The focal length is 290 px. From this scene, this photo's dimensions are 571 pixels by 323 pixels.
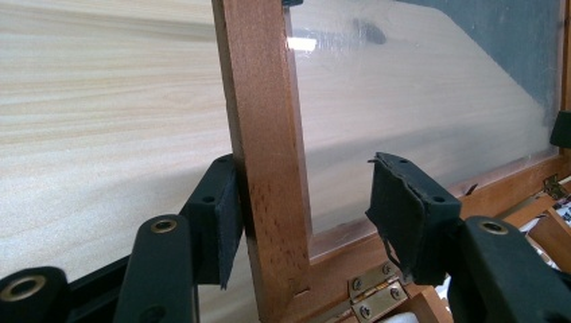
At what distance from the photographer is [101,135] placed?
15.6 centimetres

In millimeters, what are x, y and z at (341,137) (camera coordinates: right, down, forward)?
(42, -18, 221)

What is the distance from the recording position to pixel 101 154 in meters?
0.150

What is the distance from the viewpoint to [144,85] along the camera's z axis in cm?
18.5

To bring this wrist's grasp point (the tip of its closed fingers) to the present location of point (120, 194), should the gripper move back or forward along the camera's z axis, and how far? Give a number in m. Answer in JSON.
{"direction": "forward", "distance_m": 0.029}

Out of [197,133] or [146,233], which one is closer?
[146,233]

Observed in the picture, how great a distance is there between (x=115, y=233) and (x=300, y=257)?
0.096 m

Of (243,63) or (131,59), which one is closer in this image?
(243,63)

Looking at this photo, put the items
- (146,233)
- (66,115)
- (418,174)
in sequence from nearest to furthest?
(146,233), (418,174), (66,115)

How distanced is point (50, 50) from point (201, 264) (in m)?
0.182

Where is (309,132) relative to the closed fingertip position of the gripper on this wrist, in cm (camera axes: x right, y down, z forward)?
(0.7, -2.9, 9.8)

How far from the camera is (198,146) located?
175 millimetres

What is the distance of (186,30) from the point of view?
0.755ft

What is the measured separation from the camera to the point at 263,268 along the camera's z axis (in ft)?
0.260

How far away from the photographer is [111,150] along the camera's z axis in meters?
0.153

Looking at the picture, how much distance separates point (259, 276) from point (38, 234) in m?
0.105

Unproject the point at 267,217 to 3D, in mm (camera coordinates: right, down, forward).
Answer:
(-5, 15, 79)

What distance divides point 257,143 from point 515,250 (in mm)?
61

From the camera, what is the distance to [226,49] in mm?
73

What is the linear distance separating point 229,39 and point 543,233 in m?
0.216

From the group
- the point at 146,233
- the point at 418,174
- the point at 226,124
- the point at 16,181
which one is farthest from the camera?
the point at 226,124

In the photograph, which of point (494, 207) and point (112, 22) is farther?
point (112, 22)

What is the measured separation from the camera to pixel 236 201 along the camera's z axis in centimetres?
8.0

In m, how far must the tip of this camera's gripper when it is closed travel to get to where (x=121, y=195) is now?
0.095

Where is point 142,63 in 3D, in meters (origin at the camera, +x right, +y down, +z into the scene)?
(-0.096, -0.066, 0.194)

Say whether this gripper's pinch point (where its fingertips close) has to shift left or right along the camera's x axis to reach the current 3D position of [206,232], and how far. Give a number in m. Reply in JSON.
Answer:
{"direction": "left", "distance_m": 0.028}
